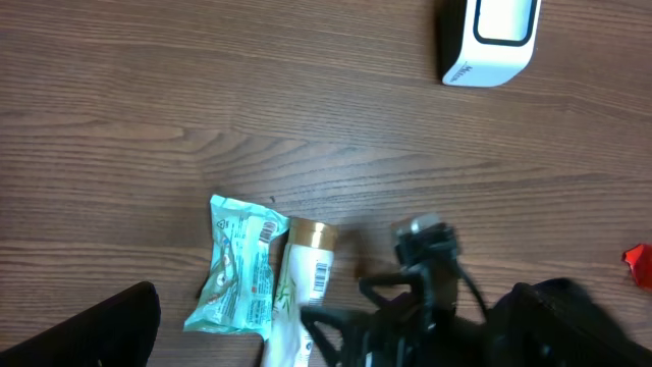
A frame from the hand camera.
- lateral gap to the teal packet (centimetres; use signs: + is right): -8
